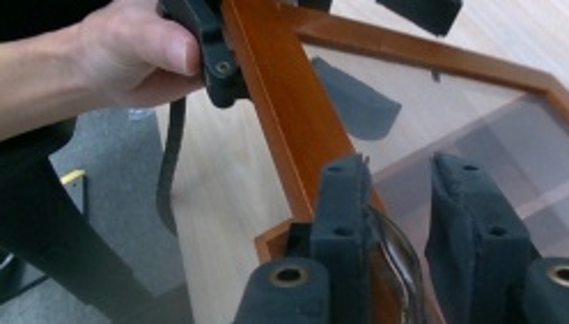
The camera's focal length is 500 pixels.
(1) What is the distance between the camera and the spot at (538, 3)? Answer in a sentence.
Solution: From the viewpoint of this photo, the spot at (538, 3) is 0.385 m away.
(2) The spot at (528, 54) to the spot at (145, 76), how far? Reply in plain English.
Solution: Straight-line distance, the spot at (528, 54) to the spot at (145, 76): 0.276 m.
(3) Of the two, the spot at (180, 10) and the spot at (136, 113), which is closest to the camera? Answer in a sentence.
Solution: In the depth comparison of the spot at (180, 10) and the spot at (136, 113), the closer one is the spot at (180, 10).
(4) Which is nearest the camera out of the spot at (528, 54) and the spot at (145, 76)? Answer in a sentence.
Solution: Of the two, the spot at (528, 54) and the spot at (145, 76), the one nearest the camera is the spot at (145, 76).
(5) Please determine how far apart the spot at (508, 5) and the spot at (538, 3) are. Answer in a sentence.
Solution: Going straight from the spot at (508, 5) to the spot at (538, 3) covers 0.024 m.
